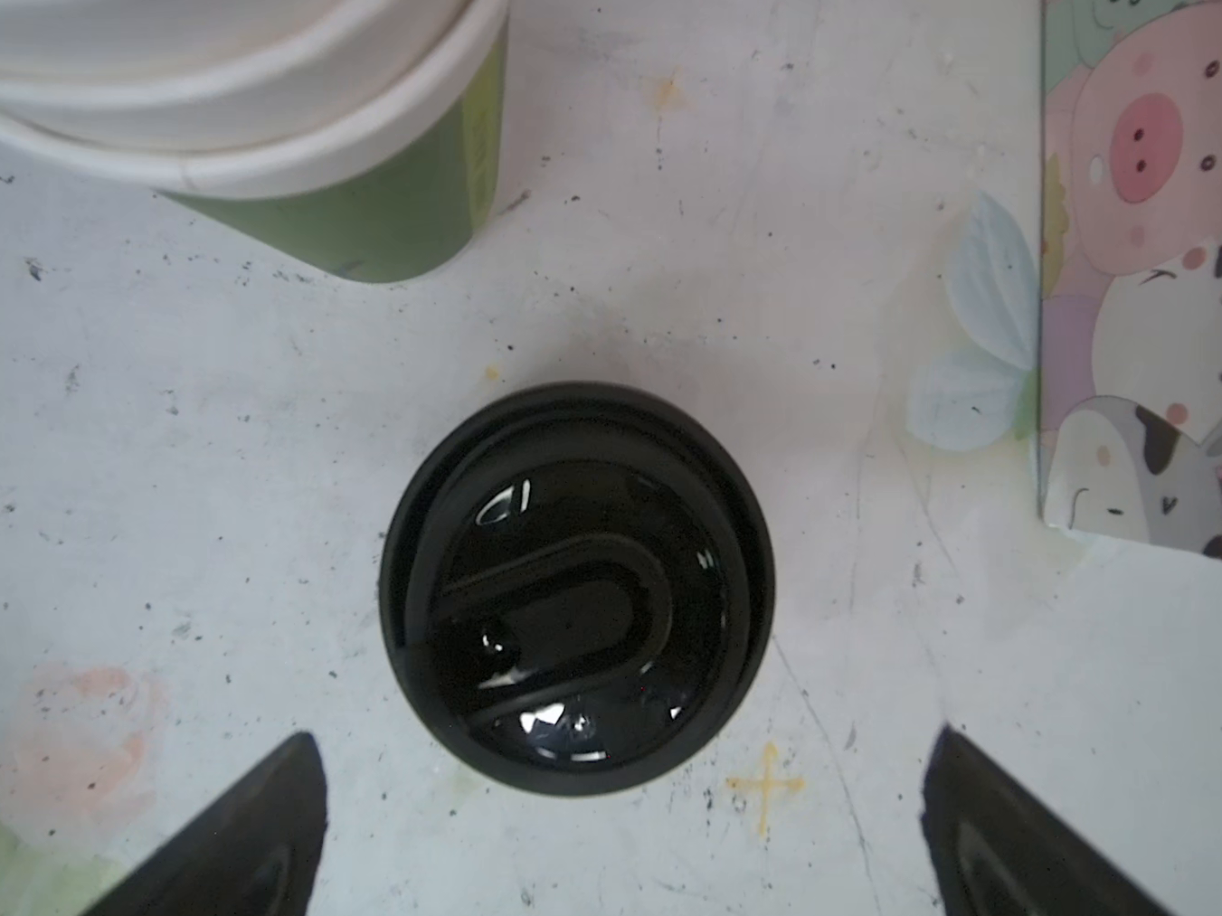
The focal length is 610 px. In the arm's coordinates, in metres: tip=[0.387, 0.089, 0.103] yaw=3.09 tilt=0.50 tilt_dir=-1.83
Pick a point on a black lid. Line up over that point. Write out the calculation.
Black lid: at (578, 561)
Where the gripper would land: (599, 681)
Error right in the image ≈ -0.004 m
Error up in the image ≈ 0.024 m
Image right, in the arm's axes = (cos(yaw), sin(yaw)) = (cos(3.09), sin(3.09)) = (-0.999, 0.052)
Image up, in the arm's axes = (-sin(yaw), cos(yaw)) = (-0.052, -0.999)
Move = error right * image right + error up * image up = -0.004 * (-0.999, 0.052) + 0.024 * (-0.052, -0.999) = (0.003, -0.024) m
New position = tip + move = (0.387, 0.089) + (0.003, -0.024) = (0.390, 0.065) m
Length of the move = sqrt(0.003^2 + (-0.024)^2) = 0.024 m
Lined up to begin with (within 0.02 m)? 0.024 >= 0.02, so no
